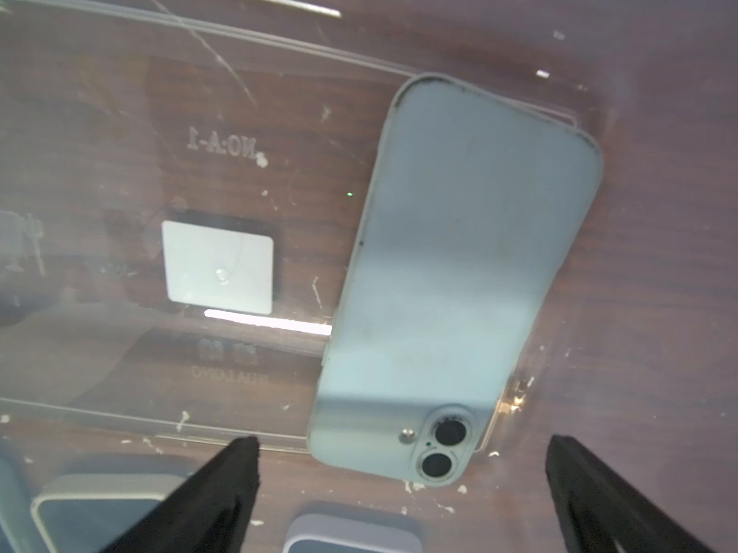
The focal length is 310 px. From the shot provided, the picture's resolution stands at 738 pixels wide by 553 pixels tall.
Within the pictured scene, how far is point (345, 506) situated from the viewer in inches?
6.67

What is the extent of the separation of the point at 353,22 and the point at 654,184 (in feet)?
0.418

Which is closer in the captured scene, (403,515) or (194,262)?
(194,262)

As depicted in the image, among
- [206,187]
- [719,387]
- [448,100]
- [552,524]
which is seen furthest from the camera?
[552,524]

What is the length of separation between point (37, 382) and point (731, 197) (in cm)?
30.9

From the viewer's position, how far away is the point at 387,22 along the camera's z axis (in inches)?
4.11

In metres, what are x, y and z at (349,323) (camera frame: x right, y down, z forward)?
(-0.007, 0.018, 0.128)

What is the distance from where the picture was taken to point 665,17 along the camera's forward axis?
103 mm

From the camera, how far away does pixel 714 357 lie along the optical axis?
141 millimetres

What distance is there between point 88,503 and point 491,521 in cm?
21.3

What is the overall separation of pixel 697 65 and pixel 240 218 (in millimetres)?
176

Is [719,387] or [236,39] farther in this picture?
[719,387]

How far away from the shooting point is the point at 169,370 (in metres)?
0.148

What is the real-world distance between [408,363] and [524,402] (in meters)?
0.066

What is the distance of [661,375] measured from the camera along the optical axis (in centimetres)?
14.4

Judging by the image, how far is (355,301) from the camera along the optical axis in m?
0.125

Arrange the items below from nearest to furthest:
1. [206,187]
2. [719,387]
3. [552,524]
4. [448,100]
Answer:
1. [448,100]
2. [206,187]
3. [719,387]
4. [552,524]

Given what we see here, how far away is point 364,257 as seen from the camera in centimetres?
11.9

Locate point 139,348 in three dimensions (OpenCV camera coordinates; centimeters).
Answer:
(-10.2, 3.0, 14.5)

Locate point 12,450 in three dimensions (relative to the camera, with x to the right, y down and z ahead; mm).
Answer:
(-173, 79, 161)

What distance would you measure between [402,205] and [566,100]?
7.0 cm

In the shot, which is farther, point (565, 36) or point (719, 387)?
point (719, 387)

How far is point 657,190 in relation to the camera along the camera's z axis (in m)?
0.120
